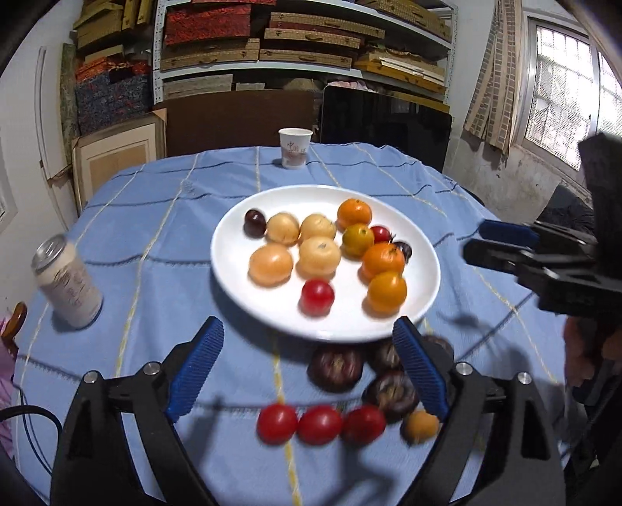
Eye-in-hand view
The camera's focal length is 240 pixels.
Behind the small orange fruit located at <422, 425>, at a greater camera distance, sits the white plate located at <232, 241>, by 14cm.
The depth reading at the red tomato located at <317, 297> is 20cm.
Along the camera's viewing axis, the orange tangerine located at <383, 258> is 23cm out.
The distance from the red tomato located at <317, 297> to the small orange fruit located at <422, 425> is 14cm.
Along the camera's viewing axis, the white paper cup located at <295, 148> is 47cm out.
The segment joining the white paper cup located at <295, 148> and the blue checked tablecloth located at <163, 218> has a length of 30cm.
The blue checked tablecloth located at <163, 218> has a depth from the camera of 33cm.
